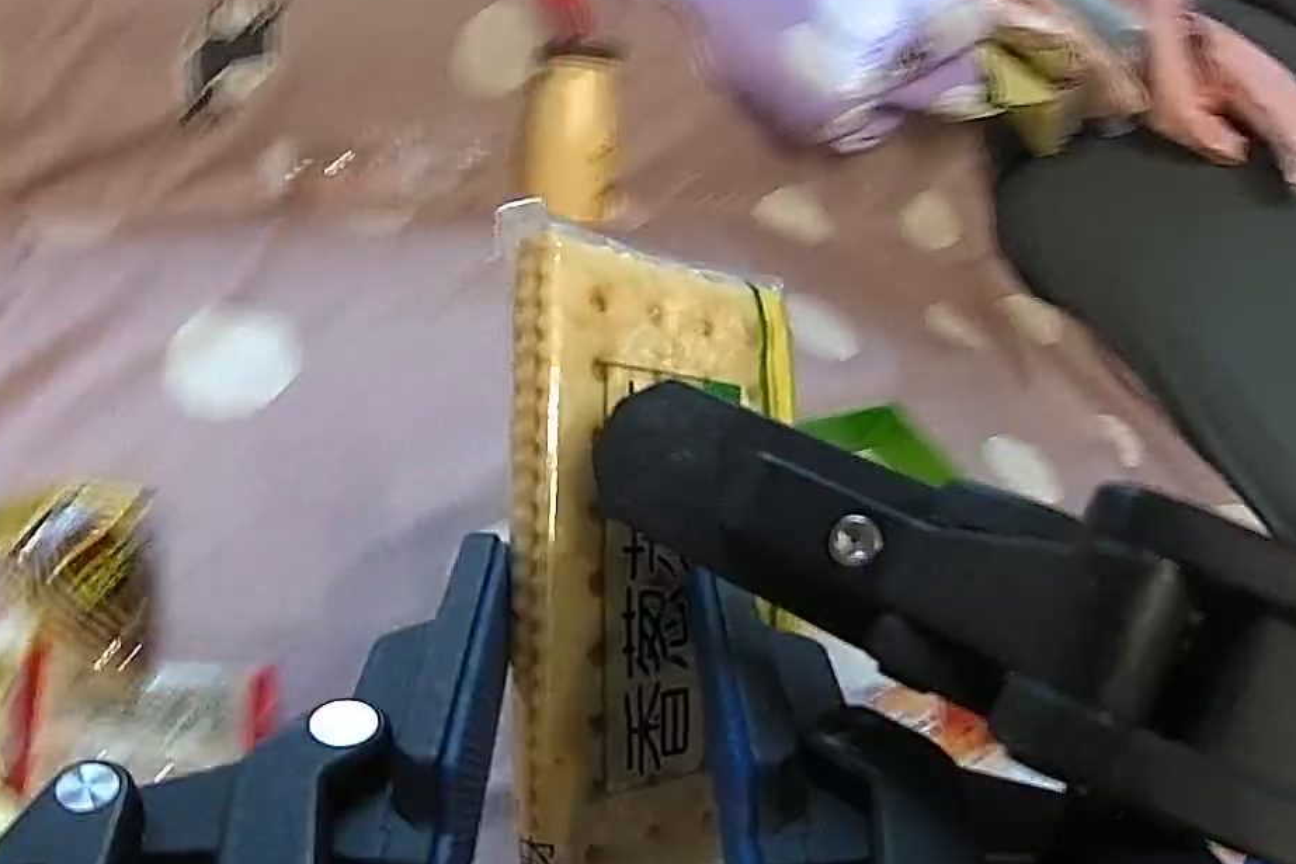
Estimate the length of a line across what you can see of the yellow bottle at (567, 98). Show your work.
Actual span: about 6.7 cm
Edges: (527, 94), (617, 104)
Span in pixels = sqrt((617 - 527)^2 + (104 - 94)^2) = 91 px
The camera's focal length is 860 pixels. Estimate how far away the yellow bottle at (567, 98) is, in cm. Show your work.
Distance = focal length * actual span / span in pixels = 860 * 6.7 / 91 = 63.3 cm
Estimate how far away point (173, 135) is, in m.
0.495
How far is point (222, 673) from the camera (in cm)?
26.8
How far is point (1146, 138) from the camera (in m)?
0.814
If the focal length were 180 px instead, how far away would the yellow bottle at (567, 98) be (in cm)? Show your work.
Distance = focal length * actual span / span in pixels = 180 * 6.7 / 91 = 13.3 cm
